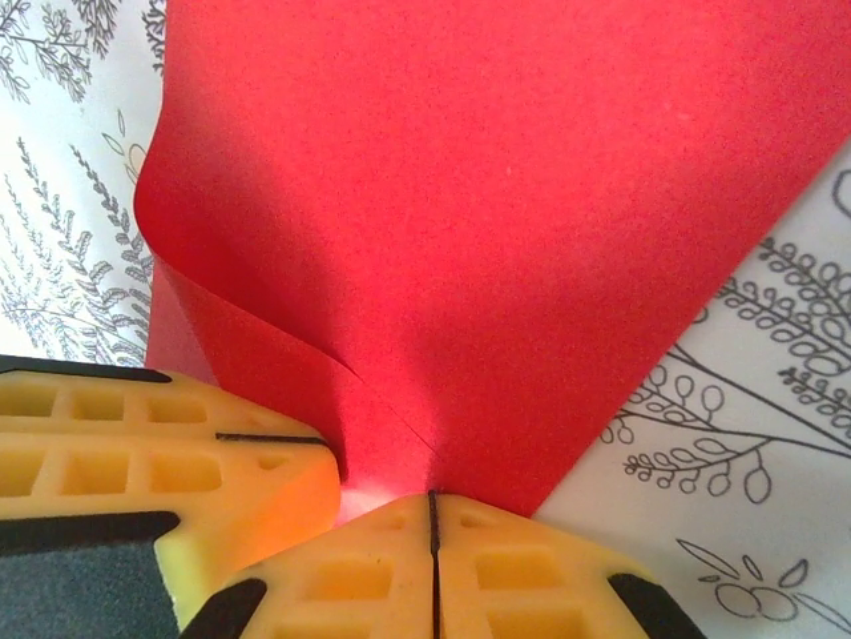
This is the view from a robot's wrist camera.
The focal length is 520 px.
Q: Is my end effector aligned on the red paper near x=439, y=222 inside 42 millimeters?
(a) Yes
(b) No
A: b
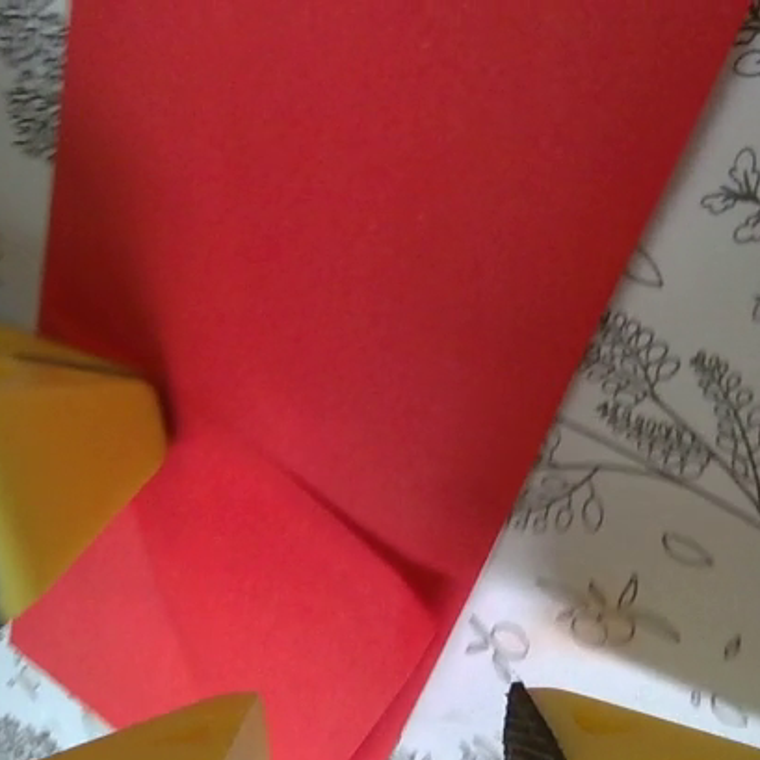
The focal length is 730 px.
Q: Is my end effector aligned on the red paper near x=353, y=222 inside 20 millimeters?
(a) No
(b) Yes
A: a
